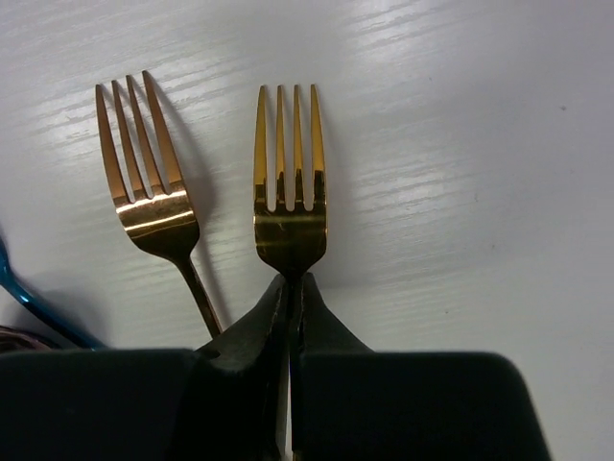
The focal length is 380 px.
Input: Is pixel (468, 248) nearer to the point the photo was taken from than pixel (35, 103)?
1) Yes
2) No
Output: 2) No
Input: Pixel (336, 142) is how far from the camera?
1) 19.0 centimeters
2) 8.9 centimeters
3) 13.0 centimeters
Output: 3) 13.0 centimeters
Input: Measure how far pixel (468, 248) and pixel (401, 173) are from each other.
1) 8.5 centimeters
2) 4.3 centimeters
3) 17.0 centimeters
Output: 2) 4.3 centimeters
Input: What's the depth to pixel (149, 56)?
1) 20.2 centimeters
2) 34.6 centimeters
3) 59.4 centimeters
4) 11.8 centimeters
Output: 4) 11.8 centimeters
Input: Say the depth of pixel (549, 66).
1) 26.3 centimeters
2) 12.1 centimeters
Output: 2) 12.1 centimeters
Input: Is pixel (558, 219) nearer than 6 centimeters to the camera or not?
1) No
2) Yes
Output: 1) No
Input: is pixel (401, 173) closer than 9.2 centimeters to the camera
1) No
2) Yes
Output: 1) No
